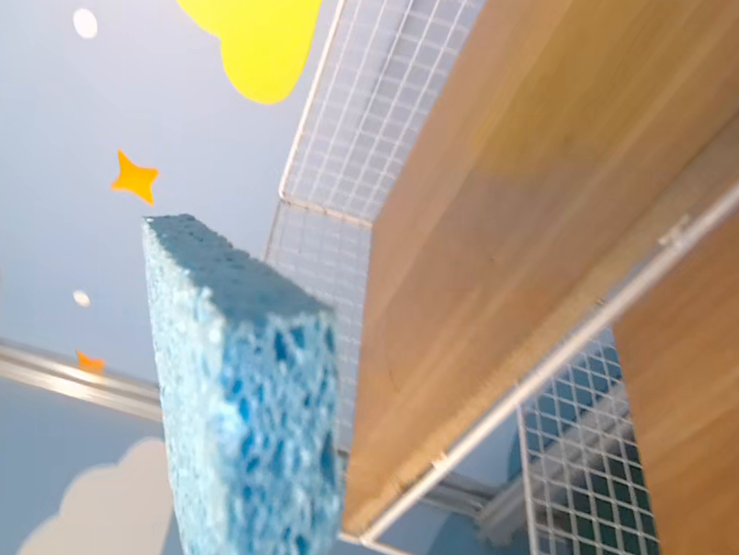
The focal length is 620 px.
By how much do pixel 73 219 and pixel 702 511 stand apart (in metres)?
0.553

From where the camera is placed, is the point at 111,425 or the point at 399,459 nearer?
the point at 399,459

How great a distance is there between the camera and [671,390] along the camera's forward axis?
39.1 cm

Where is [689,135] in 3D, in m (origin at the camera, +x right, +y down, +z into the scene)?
(0.065, -0.029, 0.144)

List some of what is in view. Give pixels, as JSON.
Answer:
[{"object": "light blue sponge", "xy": [242, 408]}]

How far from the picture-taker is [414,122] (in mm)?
521

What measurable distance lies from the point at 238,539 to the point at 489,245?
17.1 cm

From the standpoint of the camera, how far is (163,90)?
502 mm

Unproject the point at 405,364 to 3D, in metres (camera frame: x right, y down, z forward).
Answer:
(0.013, 0.034, 0.285)

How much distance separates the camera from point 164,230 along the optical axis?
0.450 feet

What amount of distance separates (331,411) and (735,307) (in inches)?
13.30

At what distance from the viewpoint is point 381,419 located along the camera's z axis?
0.298 metres

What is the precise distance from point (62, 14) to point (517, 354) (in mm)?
446

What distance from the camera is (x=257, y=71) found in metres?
0.491

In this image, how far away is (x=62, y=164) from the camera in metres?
0.556

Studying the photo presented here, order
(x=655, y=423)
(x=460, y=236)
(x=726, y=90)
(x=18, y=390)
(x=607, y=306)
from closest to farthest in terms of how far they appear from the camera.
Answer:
(x=726, y=90) < (x=607, y=306) < (x=460, y=236) < (x=655, y=423) < (x=18, y=390)

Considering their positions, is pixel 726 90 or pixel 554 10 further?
pixel 554 10

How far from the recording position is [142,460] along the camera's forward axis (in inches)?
31.53
